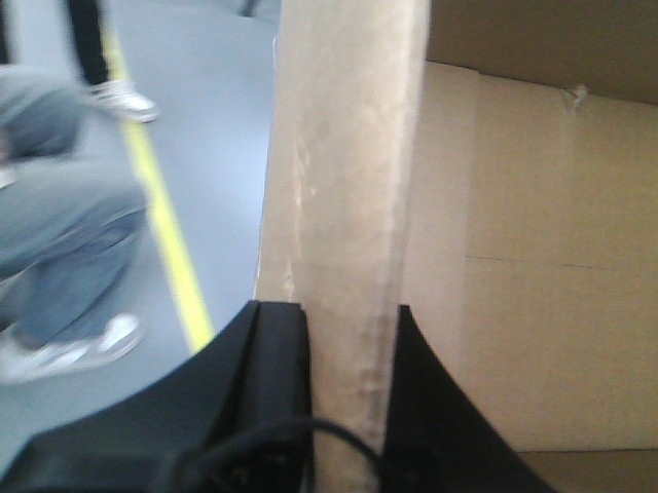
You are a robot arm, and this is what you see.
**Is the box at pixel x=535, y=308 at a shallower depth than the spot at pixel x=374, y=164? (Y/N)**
N

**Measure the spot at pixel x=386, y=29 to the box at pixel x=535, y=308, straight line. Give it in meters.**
0.300 meters

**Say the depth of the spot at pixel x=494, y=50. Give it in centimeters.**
30.6 centimeters

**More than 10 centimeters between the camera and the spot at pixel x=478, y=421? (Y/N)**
N

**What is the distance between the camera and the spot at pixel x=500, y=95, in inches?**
13.6 inches

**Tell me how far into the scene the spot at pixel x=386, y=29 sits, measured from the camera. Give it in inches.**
3.7 inches

